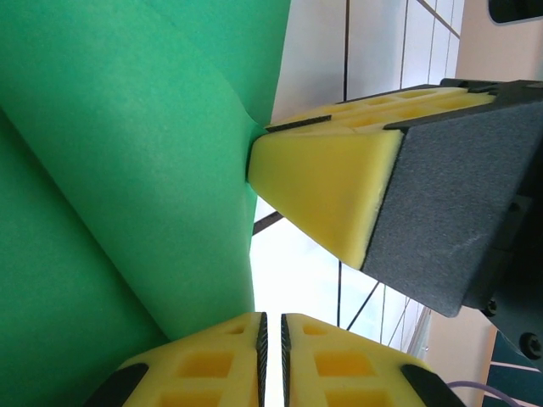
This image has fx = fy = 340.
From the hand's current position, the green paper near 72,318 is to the left.
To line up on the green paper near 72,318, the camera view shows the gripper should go up.
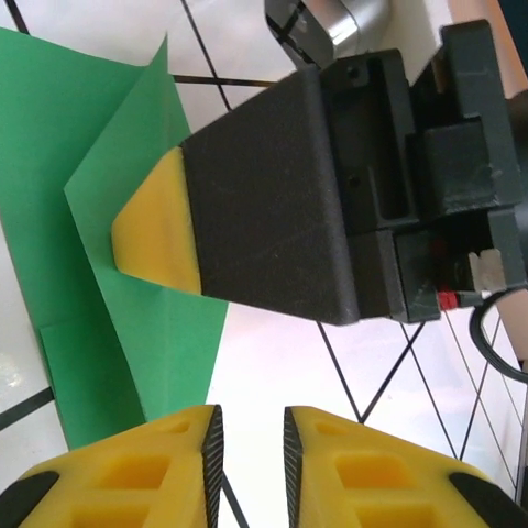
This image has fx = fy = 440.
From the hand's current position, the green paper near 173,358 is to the left.
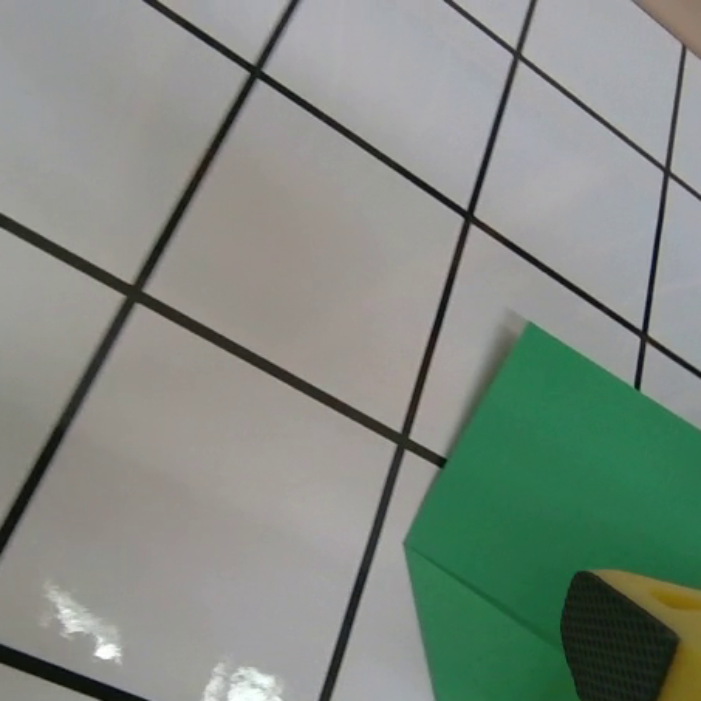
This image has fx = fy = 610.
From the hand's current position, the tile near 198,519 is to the left.
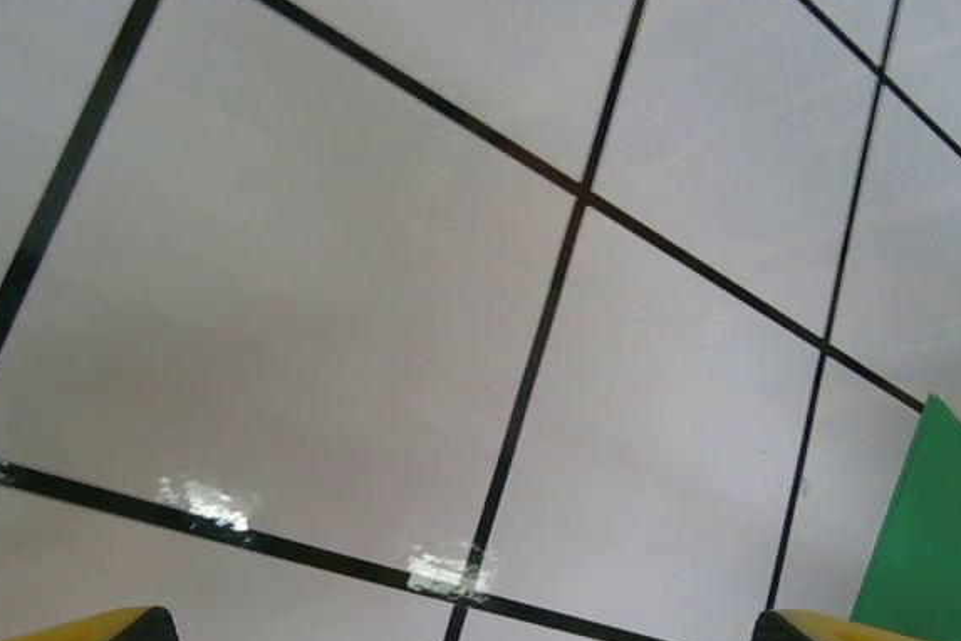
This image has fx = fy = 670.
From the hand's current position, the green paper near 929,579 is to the right.
